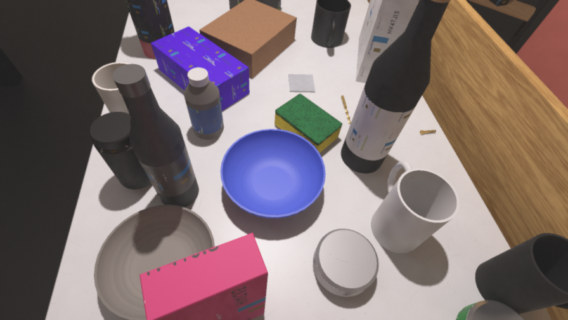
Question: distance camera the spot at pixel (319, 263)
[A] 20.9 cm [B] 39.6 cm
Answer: [B]

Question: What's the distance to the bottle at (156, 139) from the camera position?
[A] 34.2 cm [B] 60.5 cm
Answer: [A]

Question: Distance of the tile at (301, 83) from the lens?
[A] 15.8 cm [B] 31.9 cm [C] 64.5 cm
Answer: [C]

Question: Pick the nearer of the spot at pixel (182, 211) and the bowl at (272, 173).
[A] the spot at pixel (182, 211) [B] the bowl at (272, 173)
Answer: [A]

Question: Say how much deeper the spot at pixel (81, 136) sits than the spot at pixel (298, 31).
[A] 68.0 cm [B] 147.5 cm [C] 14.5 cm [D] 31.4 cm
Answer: [A]

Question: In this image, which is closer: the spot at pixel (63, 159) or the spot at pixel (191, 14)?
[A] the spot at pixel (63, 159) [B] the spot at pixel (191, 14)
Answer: [B]

